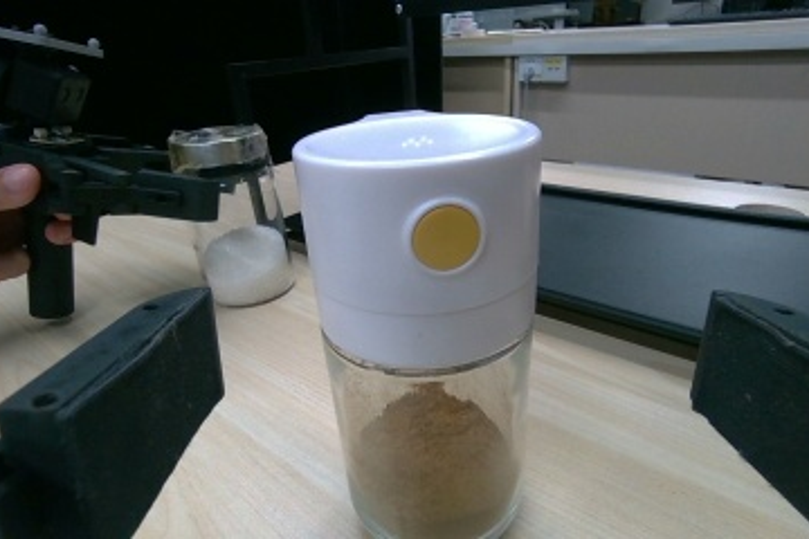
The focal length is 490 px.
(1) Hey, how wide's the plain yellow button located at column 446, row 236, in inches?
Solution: approx. 0.6 inches
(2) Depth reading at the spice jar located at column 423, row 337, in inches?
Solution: approx. 5.0 inches
